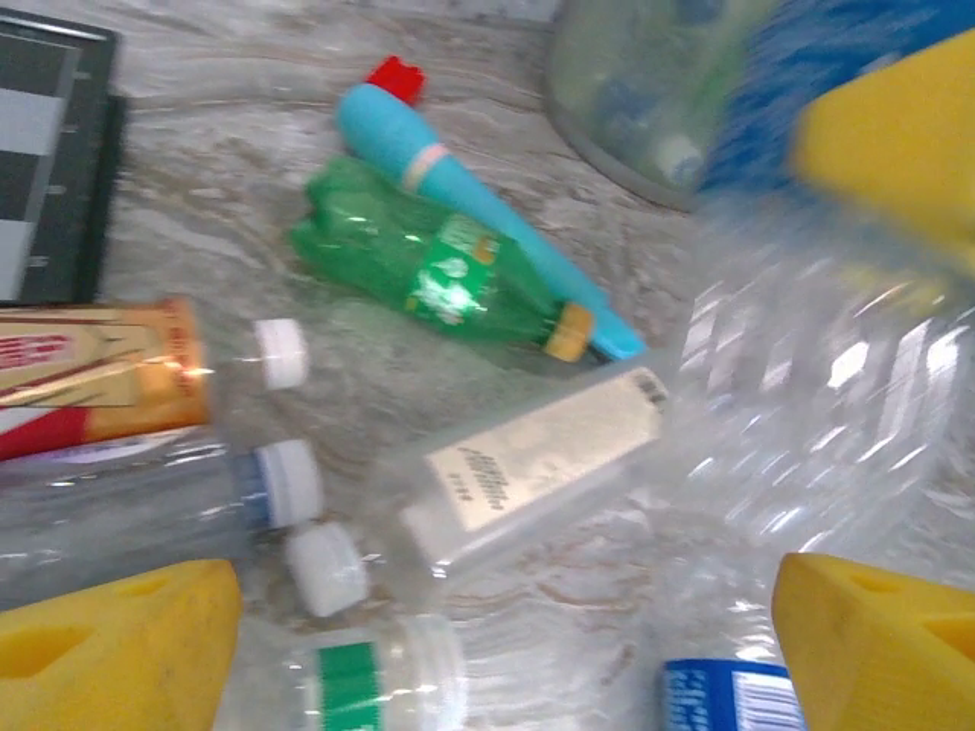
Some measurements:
Question: Suppose the wrist-camera picture is spun 180 degrees. Of the green bottle at x=374, y=236 or the red cap at x=401, y=79, which ends up closer to the image's top?
Answer: the green bottle

Question: If the lens is focused on the green bottle at x=374, y=236, should I tell the photographer to turn the focus farther or nearer to sharpen the red cap at x=401, y=79?
Answer: farther

Question: In a camera frame with z pointing forward, is the z-offset from the red cap at x=401, y=79 to the green bottle at x=374, y=236 negative or positive?
Answer: negative

